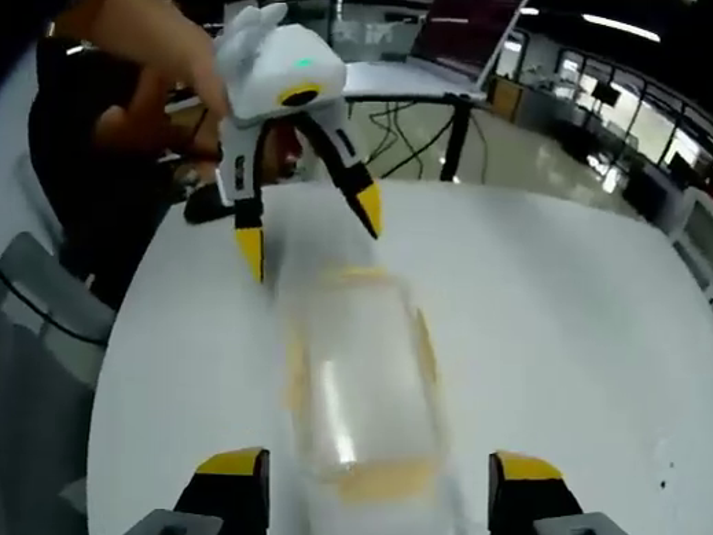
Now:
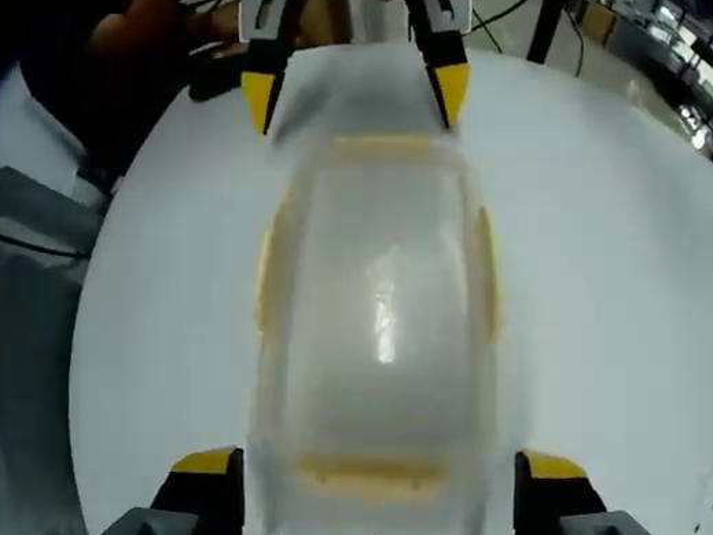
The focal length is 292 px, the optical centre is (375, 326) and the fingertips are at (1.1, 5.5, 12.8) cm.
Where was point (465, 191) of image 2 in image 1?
[405, 300]
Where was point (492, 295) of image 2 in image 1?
[432, 361]
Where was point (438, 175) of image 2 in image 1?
[385, 292]
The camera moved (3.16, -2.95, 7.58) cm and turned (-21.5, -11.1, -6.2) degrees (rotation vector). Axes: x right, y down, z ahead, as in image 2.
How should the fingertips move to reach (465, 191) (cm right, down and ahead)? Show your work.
Match in image 1: (405, 300)
Lens distortion: too large to triangulate
Estimated depth ≈ 15.2 cm
Right of the camera ≈ 5.3 cm
Down from the camera ≈ -7.9 cm
Offset = (right, down, depth) − fingertips = (5.3, -7.9, 15.2) − (1.1, 5.5, 12.8) = (4.2, -13.4, 2.4) cm
Is that point where the fingertips would close? no
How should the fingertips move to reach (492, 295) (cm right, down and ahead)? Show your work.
Match in image 1: (432, 361)
Lens distortion: too large to triangulate
Estimated depth ≈ 13.8 cm
Right of the camera ≈ 5.9 cm
Down from the camera ≈ -1.6 cm
Offset = (right, down, depth) − fingertips = (5.9, -1.6, 13.8) − (1.1, 5.5, 12.8) = (4.8, -7.1, 1.0) cm
Is that point where the fingertips would close? no
